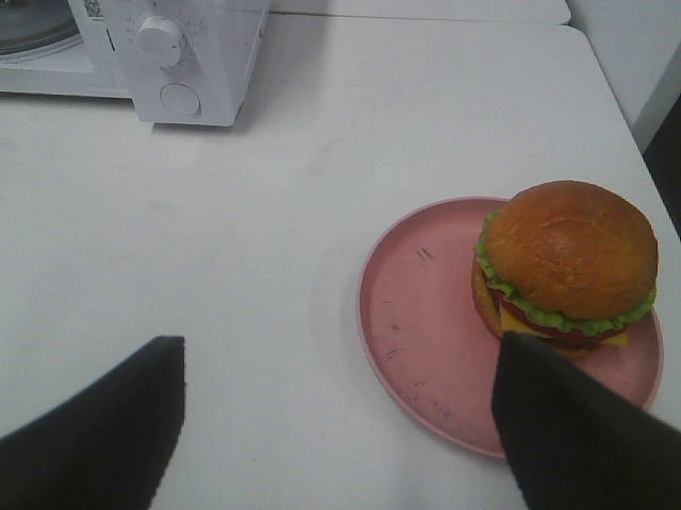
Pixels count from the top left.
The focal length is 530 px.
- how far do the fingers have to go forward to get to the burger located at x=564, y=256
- Around 18.5 centimetres
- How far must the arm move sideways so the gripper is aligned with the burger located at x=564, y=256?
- Right by 13.5 centimetres
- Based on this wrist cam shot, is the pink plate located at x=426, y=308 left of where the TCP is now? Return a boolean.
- False
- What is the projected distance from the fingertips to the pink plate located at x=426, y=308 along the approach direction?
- Around 24.8 centimetres
